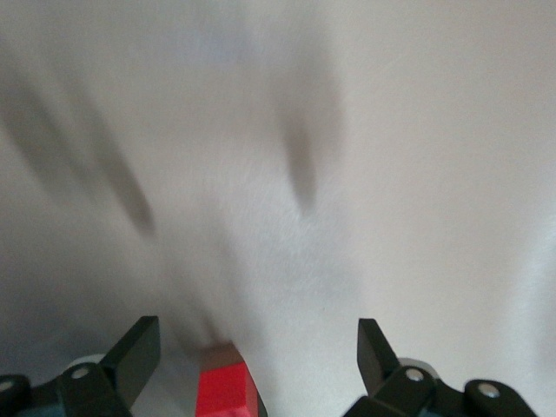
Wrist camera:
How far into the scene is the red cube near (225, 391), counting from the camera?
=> 21.8 cm
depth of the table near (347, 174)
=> 18.6 cm
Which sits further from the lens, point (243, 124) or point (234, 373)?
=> Point (234, 373)
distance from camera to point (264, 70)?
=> 15.6 cm
